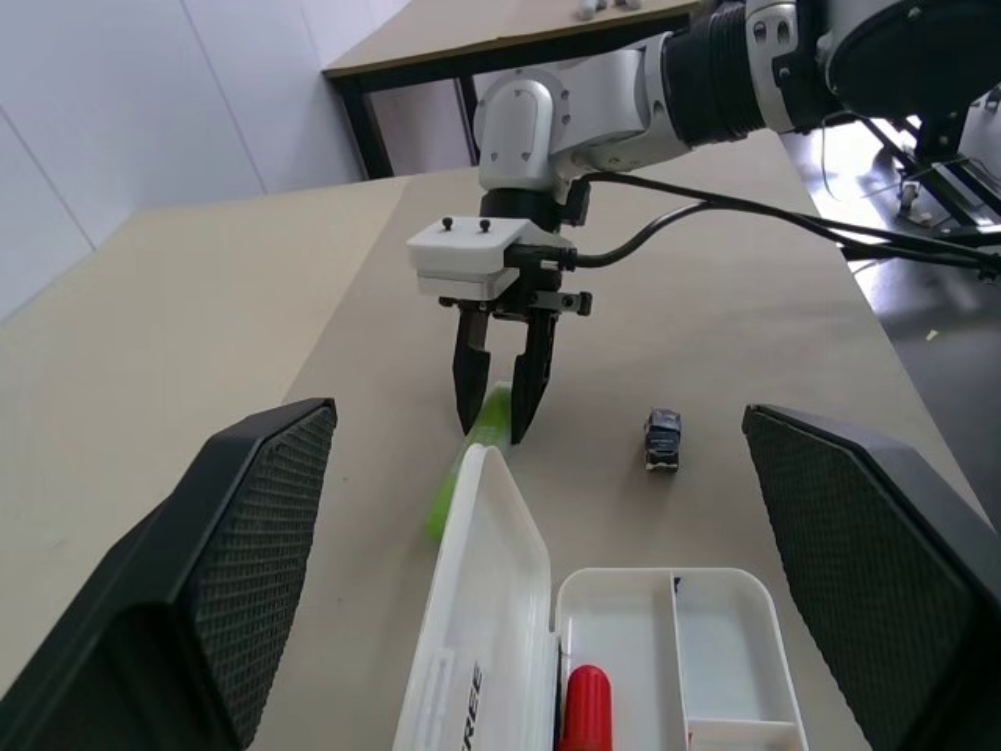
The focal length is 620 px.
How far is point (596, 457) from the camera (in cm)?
30.3
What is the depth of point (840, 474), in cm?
7.5
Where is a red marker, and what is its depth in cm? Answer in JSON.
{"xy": [588, 689], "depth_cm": 20.7}
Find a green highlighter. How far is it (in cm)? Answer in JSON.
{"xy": [491, 429], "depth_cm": 32.0}
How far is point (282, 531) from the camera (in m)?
0.078
